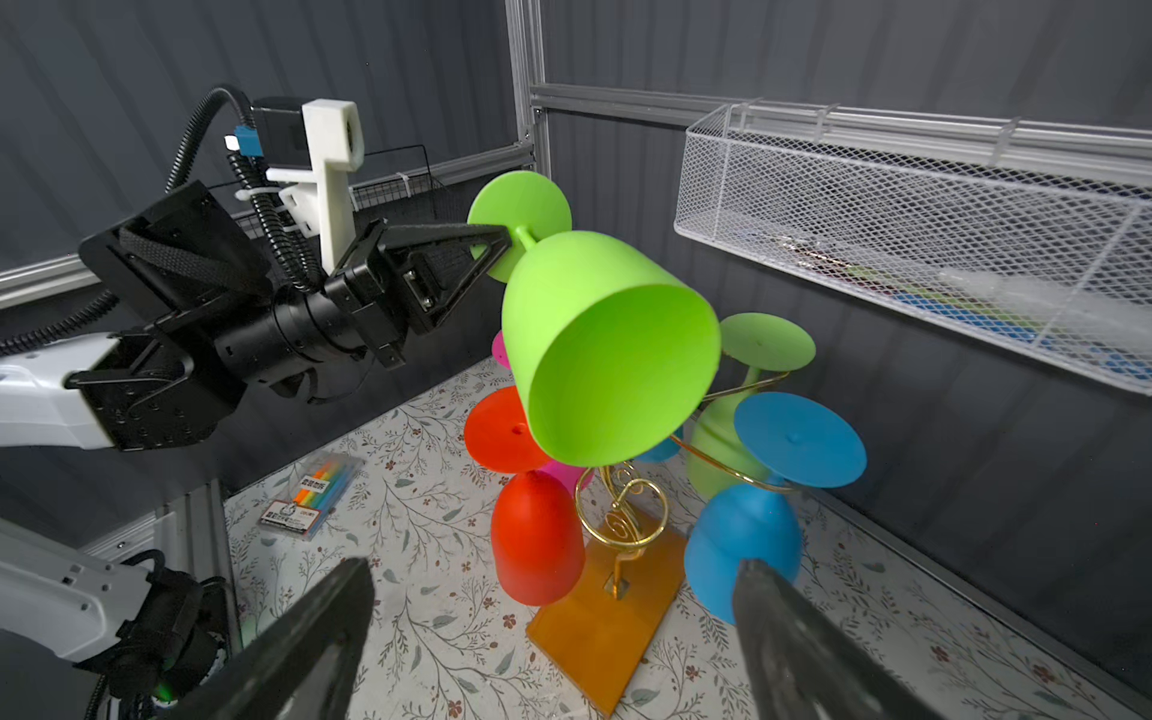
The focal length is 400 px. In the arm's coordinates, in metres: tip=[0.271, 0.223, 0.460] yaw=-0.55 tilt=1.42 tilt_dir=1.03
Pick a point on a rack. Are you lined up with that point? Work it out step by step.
Rack: at (981, 223)
Where the gripper would land if lowered vertically: below the picture
Offset right in the picture ≈ 0.344 m
Offset up in the picture ≈ 0.266 m
Picture right, in the arm's axes = (cos(yaw), sin(yaw)) = (cos(-0.55), sin(-0.55)) = (0.853, -0.523)
Picture up, in the arm's axes = (-sin(yaw), cos(yaw)) = (0.523, 0.853)
Move = offset right × picture right + offset up × picture up = 0.344 × (0.853, -0.523) + 0.266 × (0.523, 0.853) = (0.433, 0.047) m
Goal = tip + move = (0.271, 0.223) + (0.433, 0.047) = (0.704, 0.270) m
Distance to move = √(0.433² + 0.047²) = 0.436 m
Lined up (within 0.02 m)? 0.436 ≥ 0.02, so no
